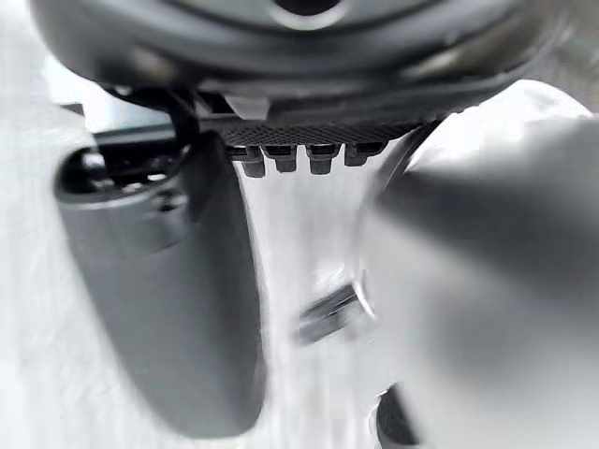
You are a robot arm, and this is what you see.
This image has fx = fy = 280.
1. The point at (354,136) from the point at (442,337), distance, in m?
Straight line: 0.104m.
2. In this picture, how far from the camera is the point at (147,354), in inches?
I'd estimate 2.9in.
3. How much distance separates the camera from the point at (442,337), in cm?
About 13.0cm from the camera.
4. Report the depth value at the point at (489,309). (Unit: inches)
5.0in or so.
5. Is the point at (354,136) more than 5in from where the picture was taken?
No.
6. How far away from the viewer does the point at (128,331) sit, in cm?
Somewhere near 6.9cm.
